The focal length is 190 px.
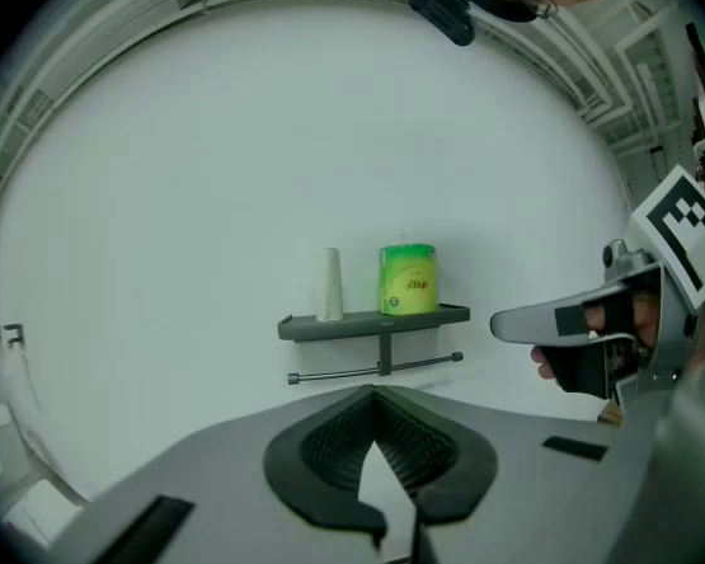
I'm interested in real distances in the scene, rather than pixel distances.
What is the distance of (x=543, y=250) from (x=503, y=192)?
21.3 centimetres

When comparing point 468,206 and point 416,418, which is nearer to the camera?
point 416,418

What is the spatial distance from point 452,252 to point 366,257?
18.4 centimetres

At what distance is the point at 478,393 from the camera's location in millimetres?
359

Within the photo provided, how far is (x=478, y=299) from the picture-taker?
0.368 m

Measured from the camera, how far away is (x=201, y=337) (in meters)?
0.307

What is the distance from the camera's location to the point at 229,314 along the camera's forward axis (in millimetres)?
315

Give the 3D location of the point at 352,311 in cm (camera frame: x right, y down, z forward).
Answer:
(0.0, 5.3, 33.9)

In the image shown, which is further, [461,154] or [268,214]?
[461,154]

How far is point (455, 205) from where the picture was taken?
1.208ft

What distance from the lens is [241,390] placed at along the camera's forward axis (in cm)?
31.1

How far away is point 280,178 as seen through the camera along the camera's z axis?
33.2cm

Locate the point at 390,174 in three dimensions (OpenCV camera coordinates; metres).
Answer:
(0.072, -0.216, 0.354)

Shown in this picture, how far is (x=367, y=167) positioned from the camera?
1.149ft

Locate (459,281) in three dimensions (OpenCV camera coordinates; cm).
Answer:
(22.2, -0.4, 36.4)

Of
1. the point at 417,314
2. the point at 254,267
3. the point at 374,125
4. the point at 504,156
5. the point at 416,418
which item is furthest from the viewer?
the point at 504,156

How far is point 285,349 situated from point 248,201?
0.912 ft

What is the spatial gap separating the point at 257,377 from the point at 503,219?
64.9 cm

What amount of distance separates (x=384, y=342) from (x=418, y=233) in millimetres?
224

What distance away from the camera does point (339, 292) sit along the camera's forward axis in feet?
0.904

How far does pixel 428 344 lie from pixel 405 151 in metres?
0.410

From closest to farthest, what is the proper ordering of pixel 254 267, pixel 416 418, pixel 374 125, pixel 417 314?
1. pixel 416 418
2. pixel 417 314
3. pixel 254 267
4. pixel 374 125

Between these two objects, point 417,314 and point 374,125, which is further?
point 374,125
